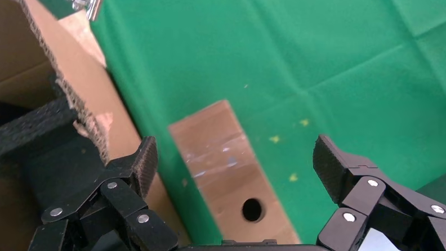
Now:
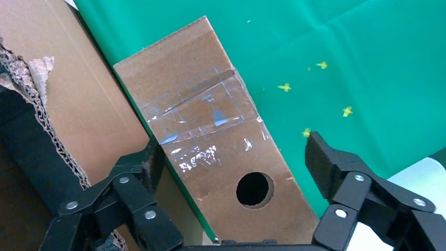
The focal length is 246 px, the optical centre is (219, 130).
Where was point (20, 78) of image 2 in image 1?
[92, 128]
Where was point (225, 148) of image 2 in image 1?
[236, 182]
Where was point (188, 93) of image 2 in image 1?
[214, 145]
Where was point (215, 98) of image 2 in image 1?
[229, 149]
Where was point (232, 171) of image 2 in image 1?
[240, 198]
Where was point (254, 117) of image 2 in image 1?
[256, 162]
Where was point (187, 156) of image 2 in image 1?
[209, 184]
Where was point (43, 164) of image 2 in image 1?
[56, 198]
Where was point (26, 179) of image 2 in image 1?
[38, 212]
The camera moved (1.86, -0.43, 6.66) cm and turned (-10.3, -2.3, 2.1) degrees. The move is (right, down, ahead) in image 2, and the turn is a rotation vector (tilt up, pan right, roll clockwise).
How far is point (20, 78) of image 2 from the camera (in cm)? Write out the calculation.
In image 1: (92, 128)
Lens distortion: small
With the camera's turn undone = (92, 128) rotated by (10.3, 2.3, -2.1) degrees = (102, 88)
Parallax in x = 102 − 20 = 82 px
Pixels from centre = 102 − 219 = -117 px
Depth = (focal length × move right − pixels from centre × move ahead) / parallax = (246 × 1.86 − (-117) × 6.66) / 82 = (457.56 − (-779.22)) / 82 = 1236.78 / 82 = 15.1 cm
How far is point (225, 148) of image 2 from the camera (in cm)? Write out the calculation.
In image 1: (236, 182)
Lens distortion: small
With the camera's turn undone = (236, 182) rotated by (10.3, 2.3, -2.1) degrees = (247, 136)
Parallax in x = 247 − 225 = 22 px
Pixels from centre = 247 − 219 = 28 px
Depth = (focal length × move right − pixels from centre × move ahead) / parallax = (246 × 1.86 − 28 × 6.66) / 22 = (457.56 − 186.48) / 22 = 271.08 / 22 = 12.3 cm
